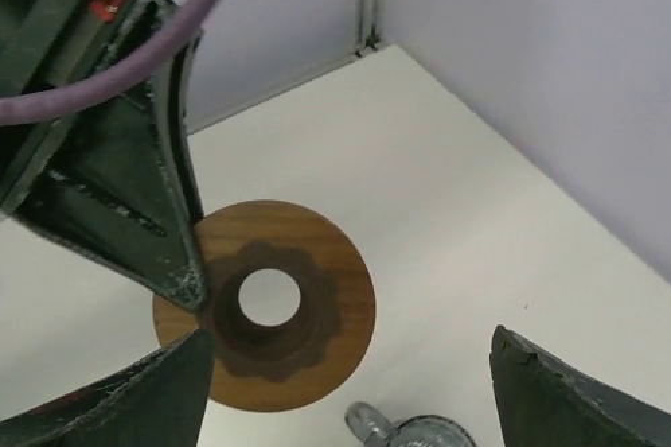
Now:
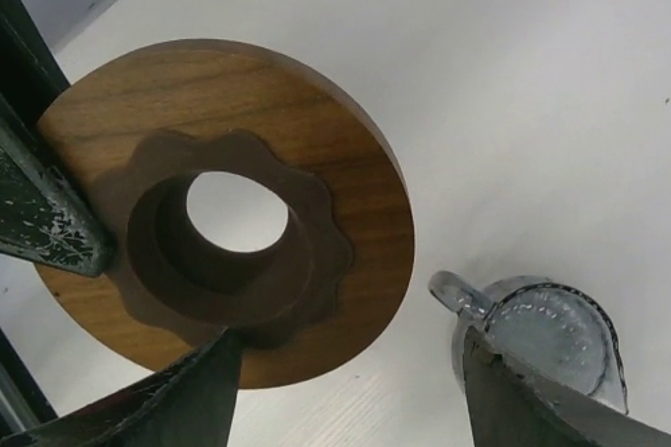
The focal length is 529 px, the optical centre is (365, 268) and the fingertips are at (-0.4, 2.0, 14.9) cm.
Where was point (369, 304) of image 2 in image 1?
[339, 361]
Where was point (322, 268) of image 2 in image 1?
[321, 331]
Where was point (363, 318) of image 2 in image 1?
[334, 370]
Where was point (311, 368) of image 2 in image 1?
[292, 401]
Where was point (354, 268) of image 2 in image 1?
[338, 334]
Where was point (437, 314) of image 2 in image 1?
out of view
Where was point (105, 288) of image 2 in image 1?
[190, 324]
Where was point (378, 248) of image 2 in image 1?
[354, 325]
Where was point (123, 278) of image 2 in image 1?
[205, 319]
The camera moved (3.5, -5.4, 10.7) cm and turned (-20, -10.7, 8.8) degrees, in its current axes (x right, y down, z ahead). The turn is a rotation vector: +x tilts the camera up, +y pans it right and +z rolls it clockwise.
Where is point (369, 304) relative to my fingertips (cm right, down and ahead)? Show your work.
In image 1: (339, 361)
Lens distortion: small
Corrected for the turn = (339, 361) rotated by (20, 10.7, -8.8) degrees = (439, 170)
Parallax in y = 170 - 304 = -134 px
Pixels from centre = 170 - 268 = -98 px
Depth = (focal length * move down - pixels from centre * move ahead) / parallax = (529 * (-5.4) - (-98) * 10.7) / (-134) = (-2856.6 - (-1048.6)) / (-134) = -1808 / (-134) = 13.5 cm
Right of the camera = (x - centre x) * depth / focal length = (369 - 365) * 13.5 / 529 = 0.1 cm
Down from the camera = (y - centre y) * depth / focal length = (304 - 268) * 13.5 / 529 = 0.9 cm
Offset = (right, down, depth) - fingertips = (0.1, 0.9, 13.5) - (-0.4, 2.0, 14.9) = (0.5, -1.1, -1.4) cm
Between the fingers? maybe
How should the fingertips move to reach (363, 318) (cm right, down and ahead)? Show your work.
In image 1: (334, 370)
Lens distortion: small
Corrected for the turn = (334, 370) rotated by (20, 10.7, -8.8) degrees = (435, 179)
Parallax in y = 179 - 318 = -139 px
Pixels from centre = 179 - 268 = -89 px
Depth = (focal length * move down - pixels from centre * move ahead) / parallax = (529 * (-5.4) - (-89) * 10.7) / (-139) = (-2856.6 - (-952.3)) / (-139) = -1904.3 / (-139) = 13.7 cm
Right of the camera = (x - centre x) * depth / focal length = (363 - 365) * 13.7 / 529 = -0.1 cm
Down from the camera = (y - centre y) * depth / focal length = (318 - 268) * 13.7 / 529 = 1.3 cm
Offset = (right, down, depth) - fingertips = (-0.1, 1.3, 13.7) - (-0.4, 2.0, 14.9) = (0.3, -0.7, -1.2) cm
Between the fingers? maybe
